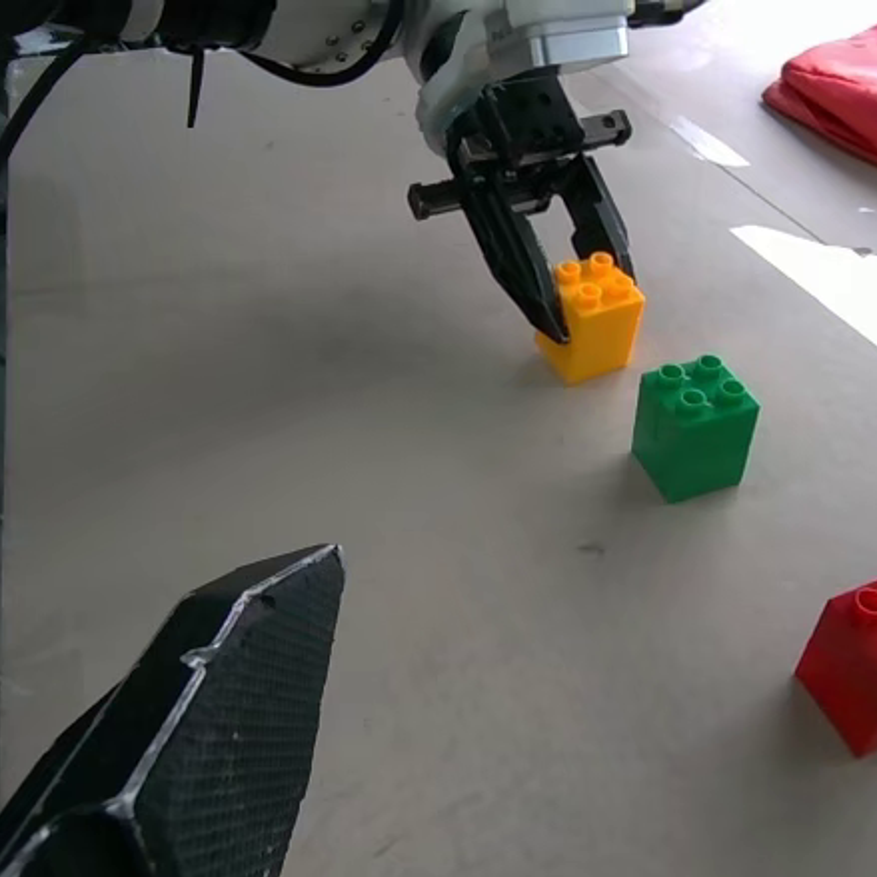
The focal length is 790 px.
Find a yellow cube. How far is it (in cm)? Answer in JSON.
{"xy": [600, 298], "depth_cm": 30.4}
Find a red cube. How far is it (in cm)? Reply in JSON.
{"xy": [850, 670], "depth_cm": 20.7}
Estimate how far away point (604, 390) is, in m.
0.320
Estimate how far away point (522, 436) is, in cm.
30.0
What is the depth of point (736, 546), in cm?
26.4
